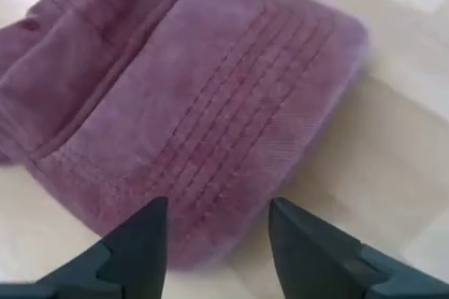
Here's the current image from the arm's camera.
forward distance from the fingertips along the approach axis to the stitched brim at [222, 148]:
0.020 meters
